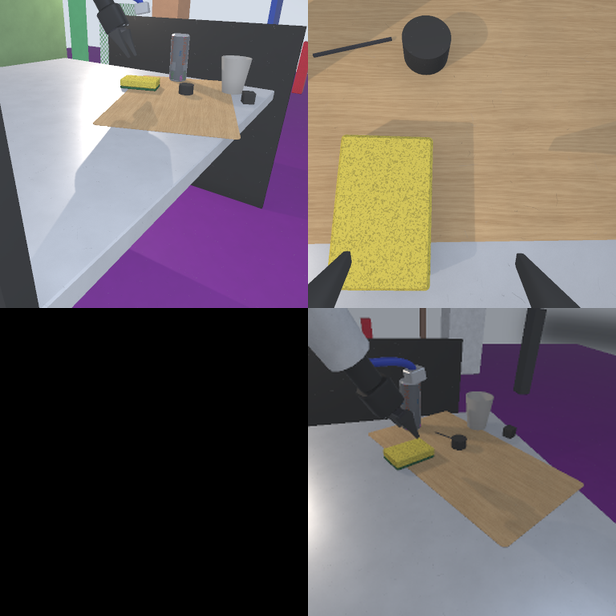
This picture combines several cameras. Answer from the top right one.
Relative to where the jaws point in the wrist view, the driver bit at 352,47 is eighty-five millimetres up.
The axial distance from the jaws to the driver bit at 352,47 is one hundred forty-three millimetres.
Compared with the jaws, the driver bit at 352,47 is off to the left.
